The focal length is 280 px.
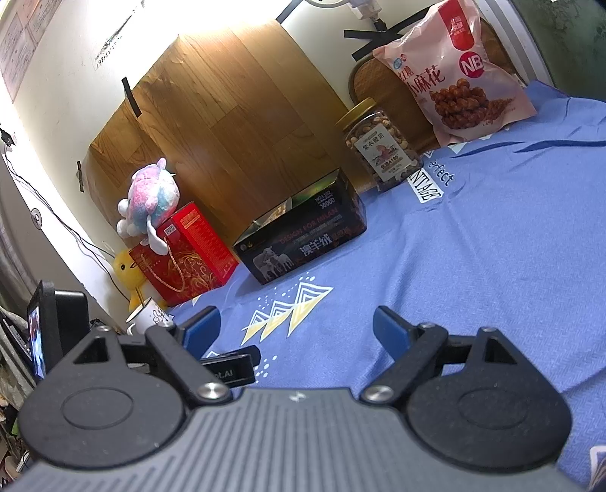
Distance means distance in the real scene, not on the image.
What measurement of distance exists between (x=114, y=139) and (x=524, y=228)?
871mm

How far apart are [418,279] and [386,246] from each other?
3.35 inches

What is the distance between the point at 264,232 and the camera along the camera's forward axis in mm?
433

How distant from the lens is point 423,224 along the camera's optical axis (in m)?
0.30

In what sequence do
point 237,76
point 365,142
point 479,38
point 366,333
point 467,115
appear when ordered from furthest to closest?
point 237,76
point 365,142
point 467,115
point 479,38
point 366,333

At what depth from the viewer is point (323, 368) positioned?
23.1cm

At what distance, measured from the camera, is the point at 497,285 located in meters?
0.17

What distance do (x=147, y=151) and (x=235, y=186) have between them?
26.6 centimetres

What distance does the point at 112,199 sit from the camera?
72.3cm

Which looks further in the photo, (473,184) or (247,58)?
(247,58)

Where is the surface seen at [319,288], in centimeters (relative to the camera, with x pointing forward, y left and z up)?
(34.7, -3.1, -5.7)

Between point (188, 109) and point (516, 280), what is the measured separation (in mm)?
667

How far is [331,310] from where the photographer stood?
295mm

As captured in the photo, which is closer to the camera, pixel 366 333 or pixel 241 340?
pixel 366 333

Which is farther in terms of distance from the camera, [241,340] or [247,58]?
[247,58]

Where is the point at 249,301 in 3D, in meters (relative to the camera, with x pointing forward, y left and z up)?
(0.447, 0.075, -0.095)

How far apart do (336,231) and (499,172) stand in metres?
0.24

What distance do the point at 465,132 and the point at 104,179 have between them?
917 millimetres

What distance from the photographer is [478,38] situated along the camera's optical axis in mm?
272

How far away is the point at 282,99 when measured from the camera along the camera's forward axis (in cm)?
53.2

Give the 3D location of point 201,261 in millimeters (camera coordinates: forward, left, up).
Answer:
(610, 211, -41)

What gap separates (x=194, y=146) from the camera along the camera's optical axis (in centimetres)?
61.5

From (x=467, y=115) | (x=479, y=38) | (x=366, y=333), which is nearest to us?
(x=366, y=333)
